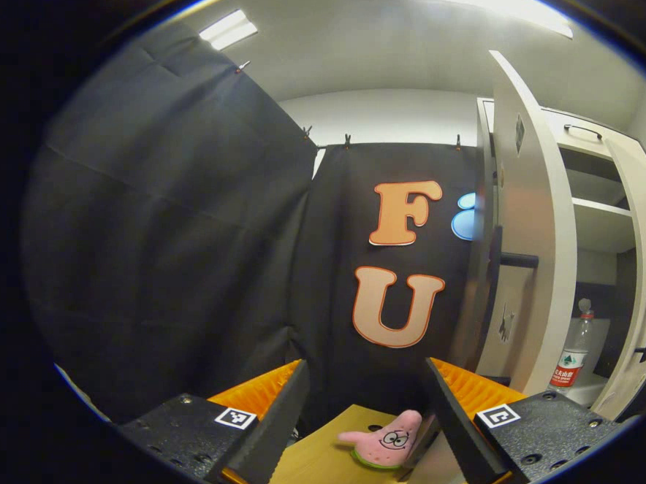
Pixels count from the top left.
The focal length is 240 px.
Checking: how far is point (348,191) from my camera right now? Approximately 38.7 in.
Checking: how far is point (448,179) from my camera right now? Approximately 30.9 in.
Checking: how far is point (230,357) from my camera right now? Approximately 24.4 in.
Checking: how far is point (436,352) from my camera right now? Approximately 25.4 in.
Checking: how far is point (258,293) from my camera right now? Approximately 29.9 in.
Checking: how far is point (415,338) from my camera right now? Approximately 27.2 in.
